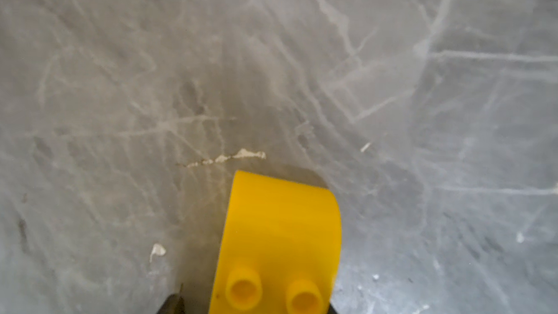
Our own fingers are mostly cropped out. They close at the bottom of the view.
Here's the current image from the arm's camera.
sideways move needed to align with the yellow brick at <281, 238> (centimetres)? For the yellow brick at <281, 238>: 1.0 cm to the right.
